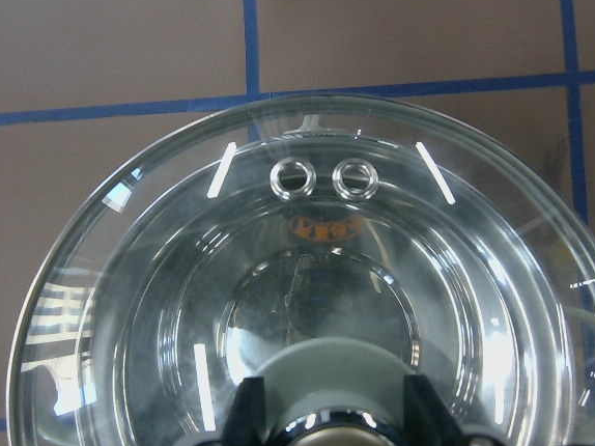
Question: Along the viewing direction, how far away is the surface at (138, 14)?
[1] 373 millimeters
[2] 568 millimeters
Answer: 1

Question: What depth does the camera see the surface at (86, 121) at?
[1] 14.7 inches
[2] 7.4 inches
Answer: 1

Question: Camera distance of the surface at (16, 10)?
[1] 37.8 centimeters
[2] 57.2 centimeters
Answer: 1

